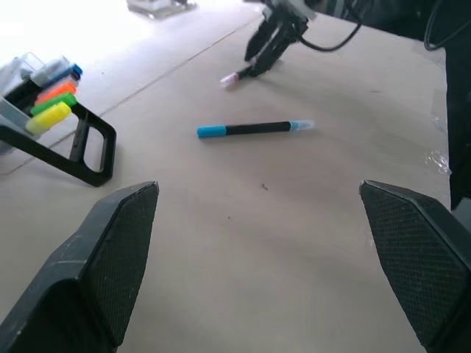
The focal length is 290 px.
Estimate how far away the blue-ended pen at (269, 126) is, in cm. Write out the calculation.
Actual size ≈ 14.2 cm
Edges: (196, 133), (314, 123)
Size in pixels = √((314 - 196)² + (133 - 123)²) = 118 px
Distance = focal length × actual size / size in pixels = 290 × 14.2 / 118 = 34.9 cm
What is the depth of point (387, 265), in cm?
8.4
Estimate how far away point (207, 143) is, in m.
0.311
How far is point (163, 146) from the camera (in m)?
0.301
